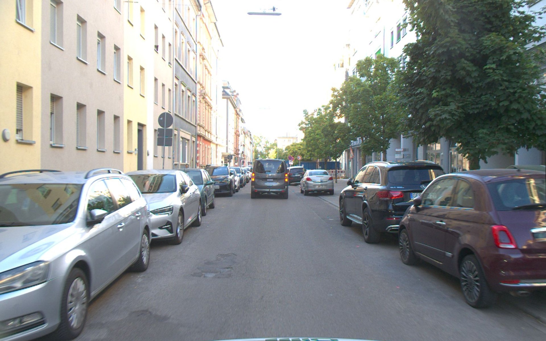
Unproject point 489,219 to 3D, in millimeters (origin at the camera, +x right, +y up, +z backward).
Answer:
(2389, -555, -5167)

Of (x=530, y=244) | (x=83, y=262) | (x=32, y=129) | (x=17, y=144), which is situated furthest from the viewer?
(x=32, y=129)

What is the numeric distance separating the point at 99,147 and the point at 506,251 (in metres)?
15.6

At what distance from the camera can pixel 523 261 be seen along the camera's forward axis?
4820 millimetres

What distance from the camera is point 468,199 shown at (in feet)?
19.2

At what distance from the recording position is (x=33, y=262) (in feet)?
12.1

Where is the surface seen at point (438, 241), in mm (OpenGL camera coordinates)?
(2211, -975, -6313)

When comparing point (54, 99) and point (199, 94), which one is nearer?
point (54, 99)

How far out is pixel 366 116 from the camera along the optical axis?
1131 inches

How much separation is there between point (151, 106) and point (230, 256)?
59.1 feet

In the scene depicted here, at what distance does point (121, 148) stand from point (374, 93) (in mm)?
13473

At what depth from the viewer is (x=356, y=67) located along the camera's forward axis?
2489 centimetres

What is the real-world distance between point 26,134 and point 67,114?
2.45 metres

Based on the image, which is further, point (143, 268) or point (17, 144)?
point (17, 144)

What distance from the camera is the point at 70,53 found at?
14.3 metres

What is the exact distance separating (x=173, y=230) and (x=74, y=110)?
25.8 ft

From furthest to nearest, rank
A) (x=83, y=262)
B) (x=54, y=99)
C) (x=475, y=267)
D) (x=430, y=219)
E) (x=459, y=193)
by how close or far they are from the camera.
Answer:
1. (x=54, y=99)
2. (x=430, y=219)
3. (x=459, y=193)
4. (x=475, y=267)
5. (x=83, y=262)

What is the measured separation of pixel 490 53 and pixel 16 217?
11.6 meters

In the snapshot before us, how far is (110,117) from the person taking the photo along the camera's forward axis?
18.0m

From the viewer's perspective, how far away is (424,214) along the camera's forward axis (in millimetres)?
6869

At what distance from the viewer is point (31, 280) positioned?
3762 mm

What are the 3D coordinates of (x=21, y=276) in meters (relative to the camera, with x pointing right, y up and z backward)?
(-2.06, -0.84, -3.70)

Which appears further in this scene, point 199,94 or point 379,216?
point 199,94
